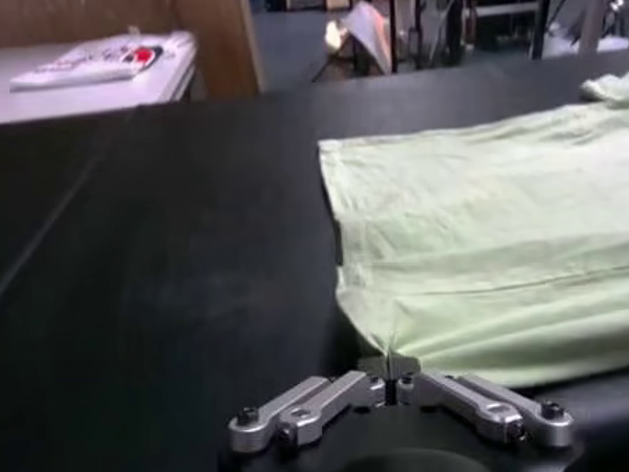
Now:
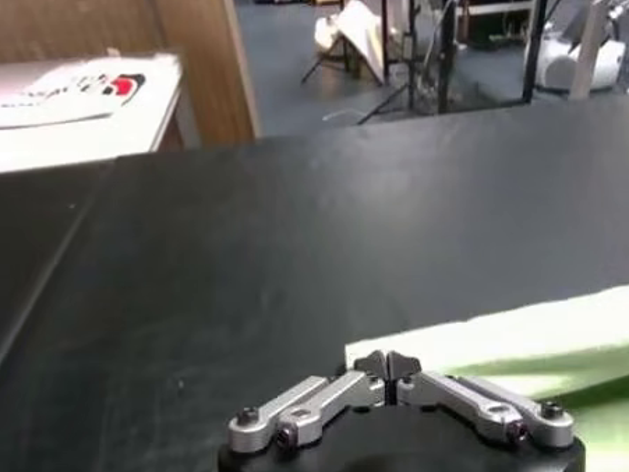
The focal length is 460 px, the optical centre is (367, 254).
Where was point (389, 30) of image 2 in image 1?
[398, 32]
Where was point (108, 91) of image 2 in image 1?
[129, 58]
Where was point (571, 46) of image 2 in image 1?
[573, 40]
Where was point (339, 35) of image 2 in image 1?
[348, 35]
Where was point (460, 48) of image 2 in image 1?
[468, 48]
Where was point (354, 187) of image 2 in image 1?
[349, 121]
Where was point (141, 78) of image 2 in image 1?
[159, 49]
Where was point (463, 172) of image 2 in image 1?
[448, 109]
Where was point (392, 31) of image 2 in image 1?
[400, 33]
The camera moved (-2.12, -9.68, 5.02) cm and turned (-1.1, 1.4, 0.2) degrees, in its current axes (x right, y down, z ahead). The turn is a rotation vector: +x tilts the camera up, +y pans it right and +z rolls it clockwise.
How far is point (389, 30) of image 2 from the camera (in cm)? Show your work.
Same point in image 1: (398, 32)
Lens distortion: small
Without the rotation = (398, 32) rotated by (1.1, -1.4, -0.2) degrees = (386, 21)
Disparity in y = 21 - 30 = -9 px, too small to triangulate
Depth by eye ~ 321.7 cm
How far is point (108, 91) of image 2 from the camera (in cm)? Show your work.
Same point in image 1: (129, 58)
Lens distortion: small
Without the rotation = (129, 58) rotated by (1.1, -1.4, -0.2) degrees = (112, 46)
Disparity in y = 46 - 91 = -45 px
Pixels from centre = 46 - 254 = -208 px
Depth = (focal length * move down - pixels from centre * move ahead) / disparity = (460 * (-9.68) - (-208) * 5.02) / (-45) = (-4452.8 - (-1044.16)) / (-45) = -3408.64 / (-45) = 75.7 cm
